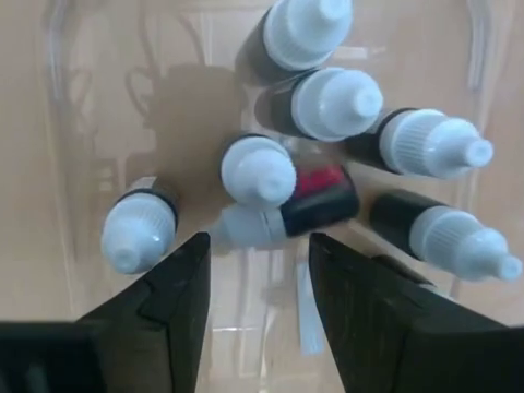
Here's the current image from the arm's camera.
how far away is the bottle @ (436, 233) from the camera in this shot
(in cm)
9.3cm
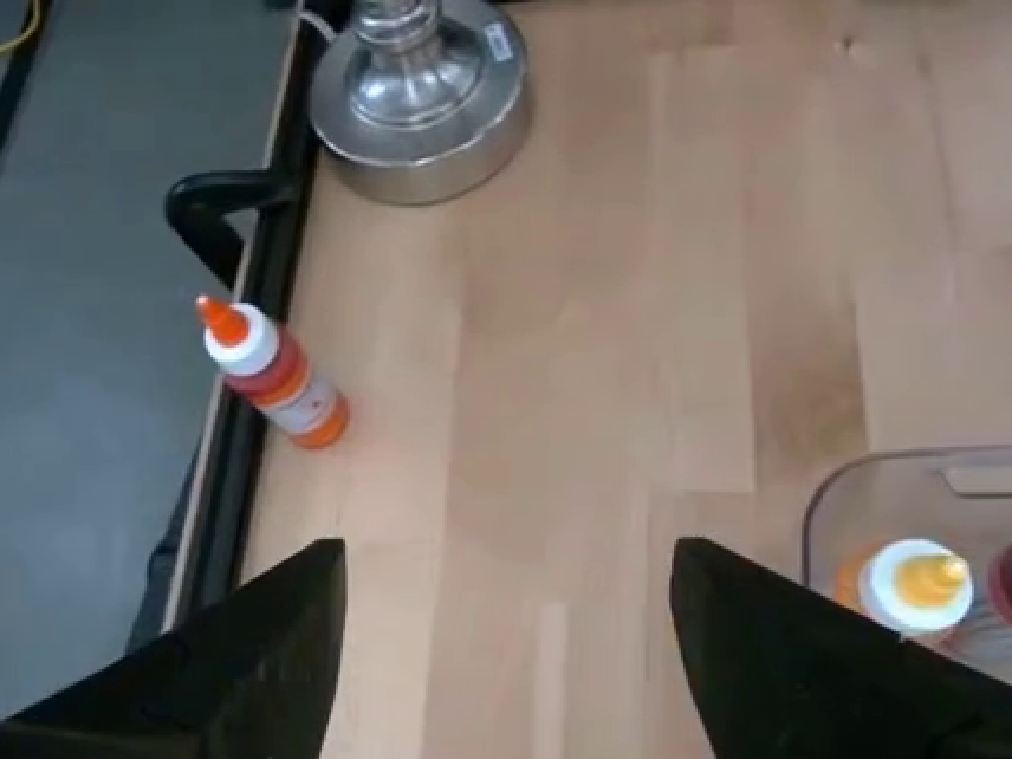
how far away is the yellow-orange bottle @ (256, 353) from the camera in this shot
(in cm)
31.6cm
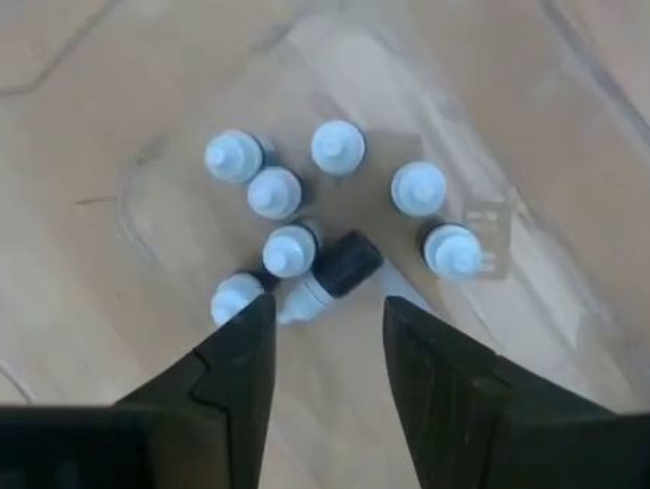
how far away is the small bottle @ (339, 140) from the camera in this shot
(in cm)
14.1cm
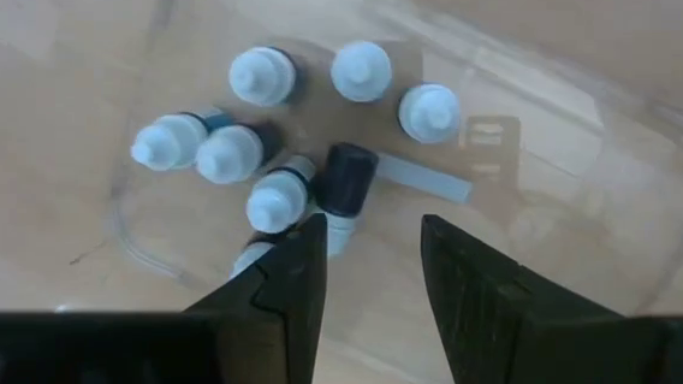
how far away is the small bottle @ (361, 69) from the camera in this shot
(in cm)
10.5cm
